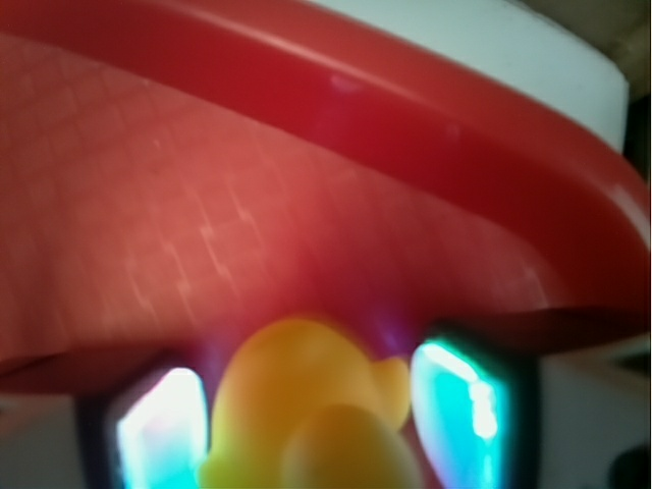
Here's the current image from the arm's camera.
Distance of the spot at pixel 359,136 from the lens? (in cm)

It's roughly 7.2 cm from the lens.

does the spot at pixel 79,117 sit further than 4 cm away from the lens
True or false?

true

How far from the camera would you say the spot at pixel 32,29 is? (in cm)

I'd estimate 7.0 cm.

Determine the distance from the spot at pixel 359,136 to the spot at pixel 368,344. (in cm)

Best guess: 4.6 cm.

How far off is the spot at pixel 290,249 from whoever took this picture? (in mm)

That's 74 mm.

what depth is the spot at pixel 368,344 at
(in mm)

Looks like 74 mm.

